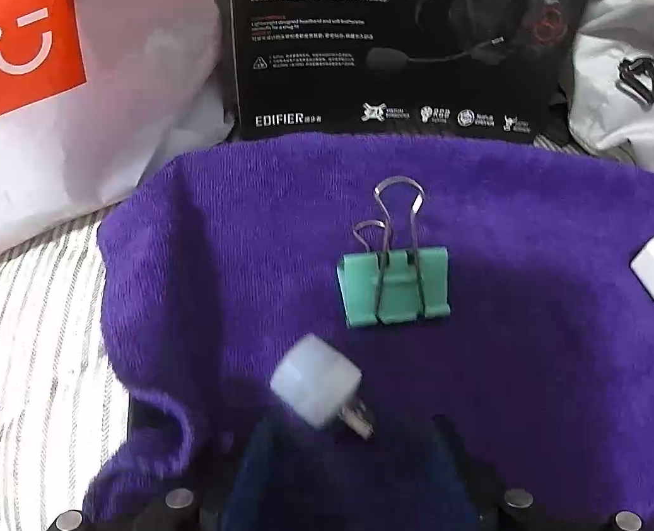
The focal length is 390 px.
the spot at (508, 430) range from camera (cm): 11.9
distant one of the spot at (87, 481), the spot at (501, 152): spot at (501, 152)
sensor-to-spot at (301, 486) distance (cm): 10.7
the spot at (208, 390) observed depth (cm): 11.8
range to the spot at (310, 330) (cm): 14.3
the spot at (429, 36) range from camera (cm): 18.7
